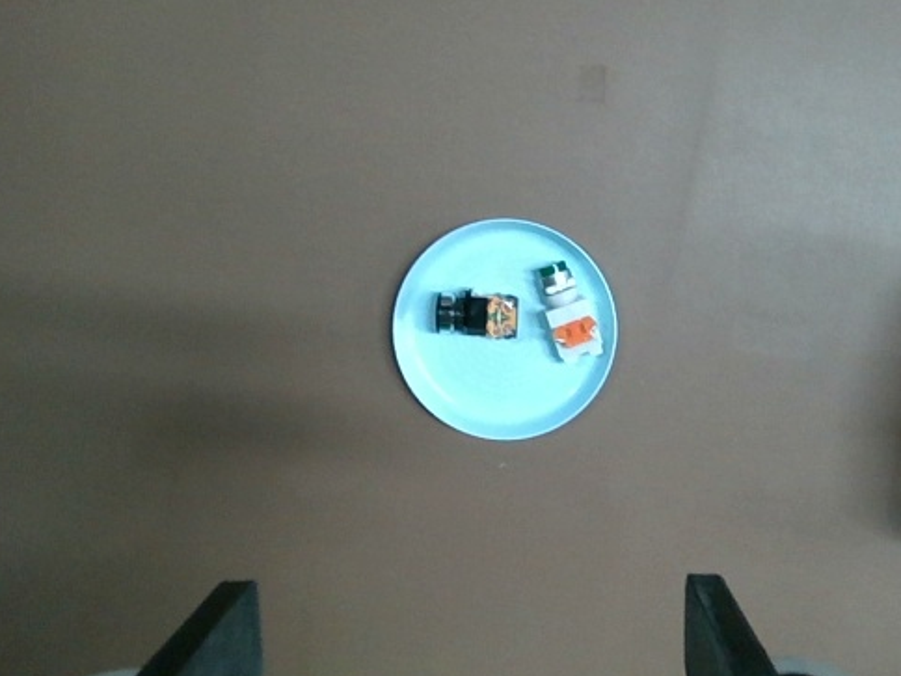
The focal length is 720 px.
Measured across, the blue plate comes to 185 millimeters.
